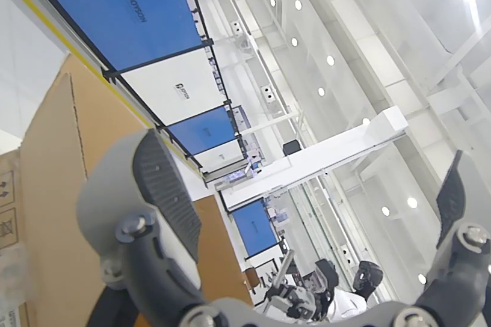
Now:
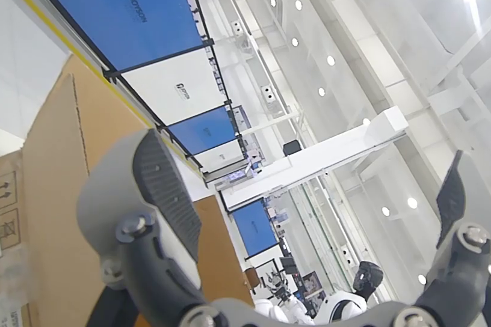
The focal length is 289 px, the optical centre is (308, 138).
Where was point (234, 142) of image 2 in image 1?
[234, 142]
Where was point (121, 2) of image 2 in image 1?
[120, 2]
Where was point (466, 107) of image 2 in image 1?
[465, 107]
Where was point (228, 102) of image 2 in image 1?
[227, 102]
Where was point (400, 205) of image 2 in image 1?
[400, 205]
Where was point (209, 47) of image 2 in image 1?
[208, 47]
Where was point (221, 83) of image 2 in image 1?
[221, 83]
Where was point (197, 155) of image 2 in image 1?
[196, 155]
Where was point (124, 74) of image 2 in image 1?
[124, 74]
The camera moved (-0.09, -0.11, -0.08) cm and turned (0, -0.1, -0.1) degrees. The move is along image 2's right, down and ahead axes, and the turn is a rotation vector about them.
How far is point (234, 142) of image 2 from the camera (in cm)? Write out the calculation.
Same point in image 1: (234, 142)
Lens distortion: small
Without the rotation = (234, 142) rotated by (0, 0.1, 0.1) degrees = (235, 142)
Shift in x = 235 - 234 = 1 px, too small to triangulate
Estimated depth: about 544.0 cm
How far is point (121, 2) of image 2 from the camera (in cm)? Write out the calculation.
Same point in image 1: (120, 2)
Lens distortion: too large to triangulate
Estimated depth: about 238.9 cm
